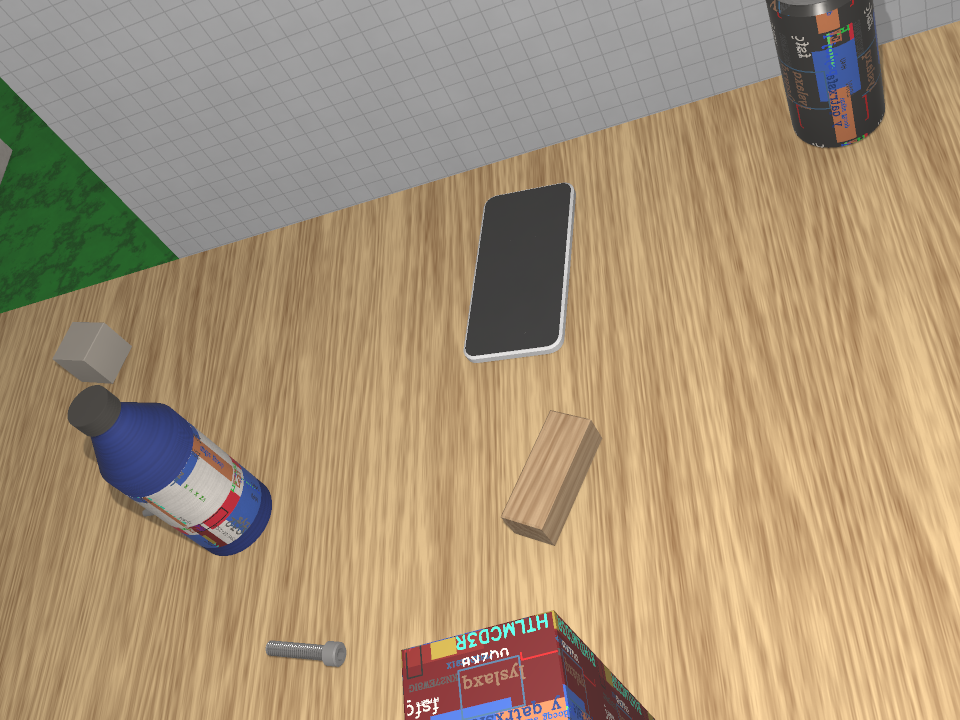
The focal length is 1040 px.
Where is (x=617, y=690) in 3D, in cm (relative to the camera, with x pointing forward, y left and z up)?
(50.4, -6.7, -16.1)

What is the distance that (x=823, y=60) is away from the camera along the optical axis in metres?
0.671

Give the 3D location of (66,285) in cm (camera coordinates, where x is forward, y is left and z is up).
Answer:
(226.4, 90.4, 16.3)

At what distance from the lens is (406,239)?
2.830ft

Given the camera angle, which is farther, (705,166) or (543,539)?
(705,166)

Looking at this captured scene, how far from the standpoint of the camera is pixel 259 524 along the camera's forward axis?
74.7 cm

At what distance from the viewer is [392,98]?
120.6cm

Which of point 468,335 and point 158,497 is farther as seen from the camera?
point 468,335

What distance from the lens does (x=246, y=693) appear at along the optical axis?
68.4cm

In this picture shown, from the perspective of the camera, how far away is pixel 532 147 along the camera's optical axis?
1.271m

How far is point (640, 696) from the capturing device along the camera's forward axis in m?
0.583

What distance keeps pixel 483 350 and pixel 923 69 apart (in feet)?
1.238

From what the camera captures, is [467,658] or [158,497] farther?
[158,497]

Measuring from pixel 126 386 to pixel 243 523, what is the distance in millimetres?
234

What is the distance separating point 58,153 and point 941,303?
240.9 cm

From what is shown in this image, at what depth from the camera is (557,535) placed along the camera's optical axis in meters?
0.654

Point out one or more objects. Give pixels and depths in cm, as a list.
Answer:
- cube [92, 352]: 88.5 cm
- block [552, 477]: 65.0 cm

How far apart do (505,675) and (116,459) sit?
1.108 ft
